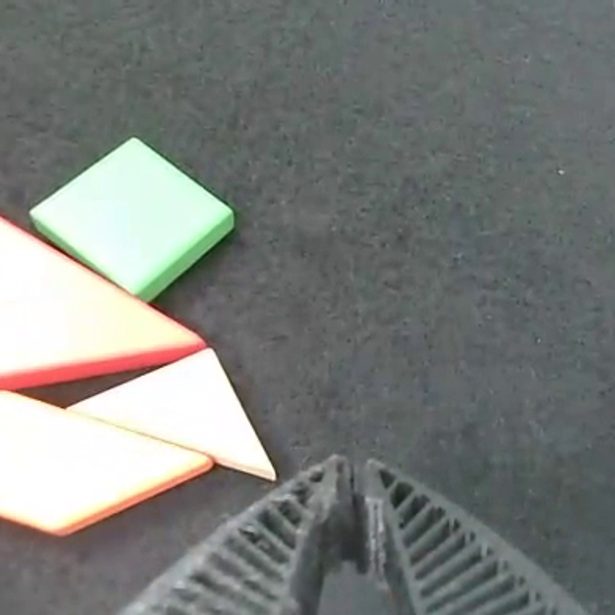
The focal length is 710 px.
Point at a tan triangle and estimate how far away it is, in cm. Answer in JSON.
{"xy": [183, 410], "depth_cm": 16.0}
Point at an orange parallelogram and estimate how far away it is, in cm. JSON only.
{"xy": [43, 457], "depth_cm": 15.1}
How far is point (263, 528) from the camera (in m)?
0.11
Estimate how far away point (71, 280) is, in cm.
16.8
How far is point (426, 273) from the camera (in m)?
0.19
